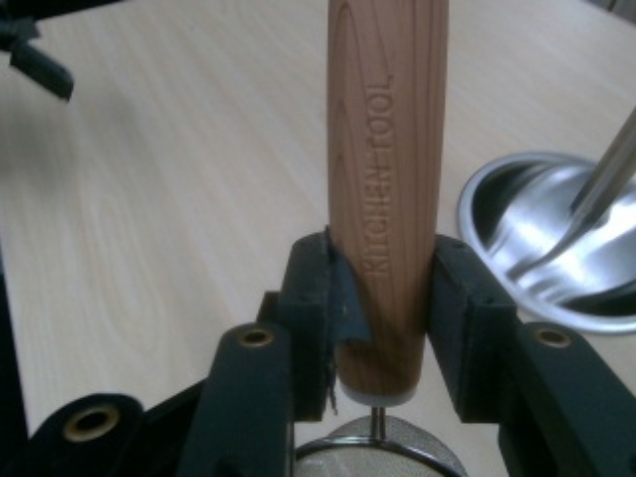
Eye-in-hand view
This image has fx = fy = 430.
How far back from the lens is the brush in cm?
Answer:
Not in this picture.
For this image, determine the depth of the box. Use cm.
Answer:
Not found.
